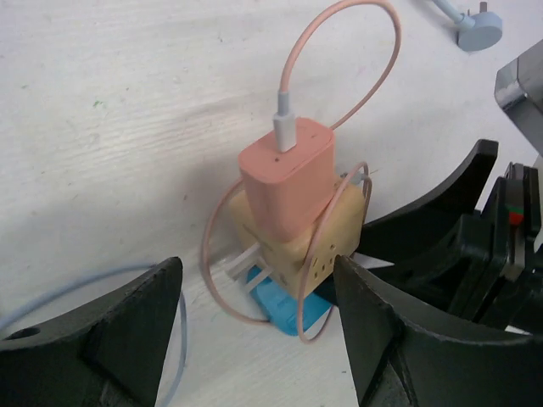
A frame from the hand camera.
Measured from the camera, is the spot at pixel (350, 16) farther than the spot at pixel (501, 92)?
Yes.
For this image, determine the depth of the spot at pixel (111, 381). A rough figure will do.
82 mm.
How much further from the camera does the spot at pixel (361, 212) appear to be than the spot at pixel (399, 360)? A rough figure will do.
110 mm.
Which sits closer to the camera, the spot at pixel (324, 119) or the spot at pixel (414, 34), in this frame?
The spot at pixel (324, 119).
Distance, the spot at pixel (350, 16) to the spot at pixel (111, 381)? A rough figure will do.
284 mm.
